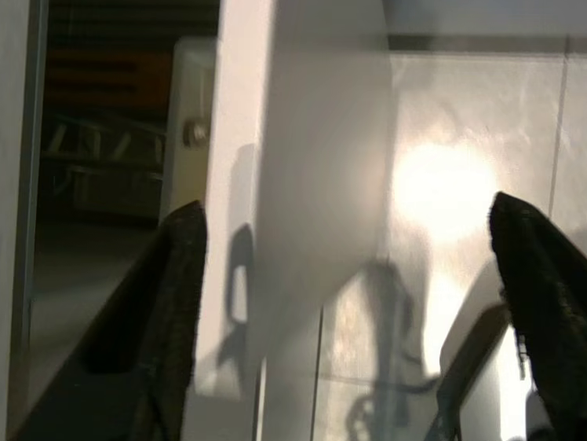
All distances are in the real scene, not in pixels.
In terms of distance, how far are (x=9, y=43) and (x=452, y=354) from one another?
88.1cm

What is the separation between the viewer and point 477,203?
903 mm

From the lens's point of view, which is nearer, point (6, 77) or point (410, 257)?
point (6, 77)

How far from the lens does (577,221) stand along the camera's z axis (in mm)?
858

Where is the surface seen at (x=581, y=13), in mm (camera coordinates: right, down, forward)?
(395, -283, 695)

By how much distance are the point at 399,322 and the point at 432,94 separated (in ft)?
1.385

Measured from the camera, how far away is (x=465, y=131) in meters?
0.912

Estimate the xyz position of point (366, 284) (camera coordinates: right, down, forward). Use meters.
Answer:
(0.137, 0.122, 0.954)

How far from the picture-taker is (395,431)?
95.5cm

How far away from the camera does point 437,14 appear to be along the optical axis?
72.0 cm

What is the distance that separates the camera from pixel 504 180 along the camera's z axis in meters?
0.896

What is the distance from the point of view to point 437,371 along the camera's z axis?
0.929 m

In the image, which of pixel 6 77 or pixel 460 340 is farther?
pixel 460 340

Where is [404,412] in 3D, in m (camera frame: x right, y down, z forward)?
(0.211, 0.365, 0.948)

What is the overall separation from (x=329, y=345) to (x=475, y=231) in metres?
0.344

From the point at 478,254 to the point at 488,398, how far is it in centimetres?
31.9

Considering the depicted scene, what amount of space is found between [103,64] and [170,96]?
0.065m

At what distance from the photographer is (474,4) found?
68.2 cm

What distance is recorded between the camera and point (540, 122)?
88.1 centimetres

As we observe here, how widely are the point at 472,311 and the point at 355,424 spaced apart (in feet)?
1.036
